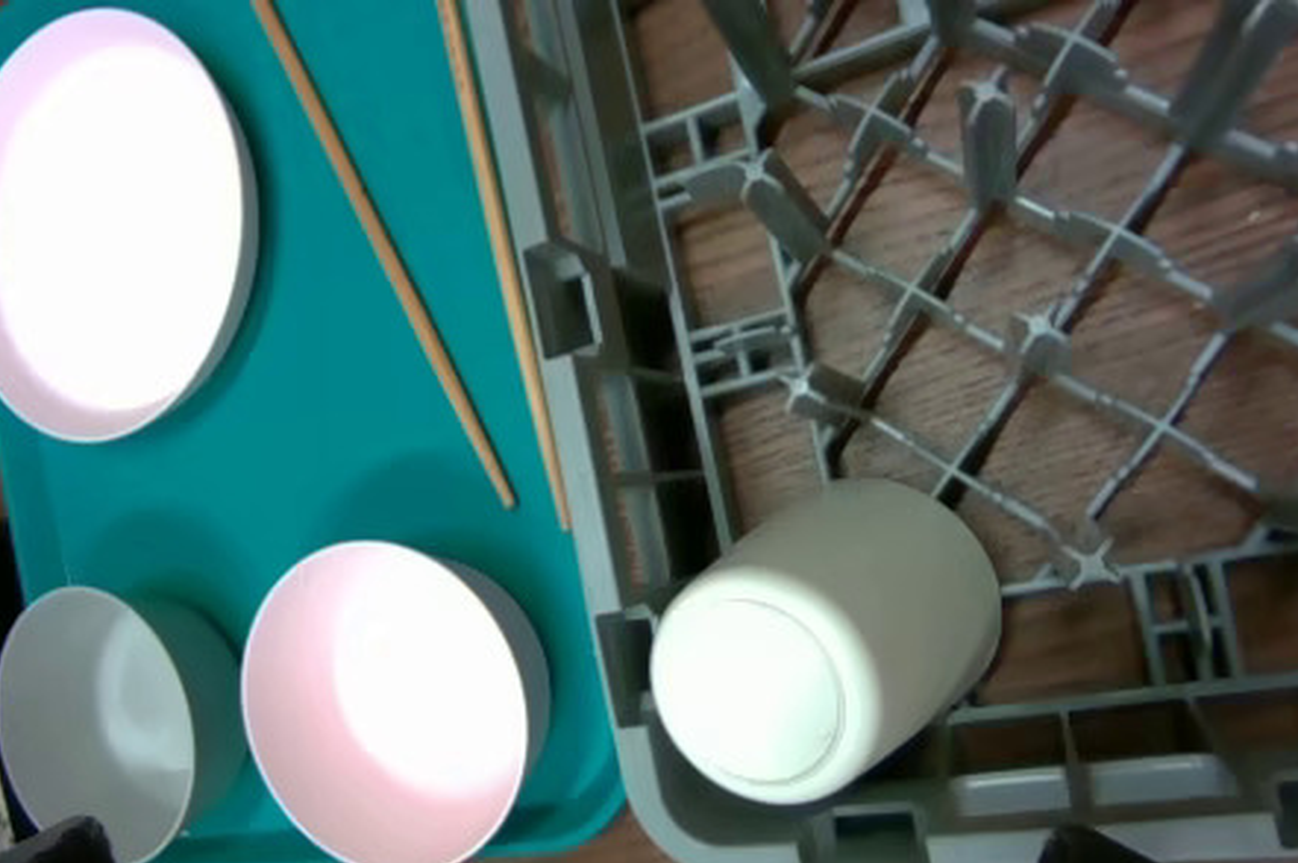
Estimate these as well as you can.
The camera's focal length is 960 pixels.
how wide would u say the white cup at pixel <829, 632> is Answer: 0.058 meters
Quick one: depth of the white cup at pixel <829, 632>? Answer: 0.202 meters
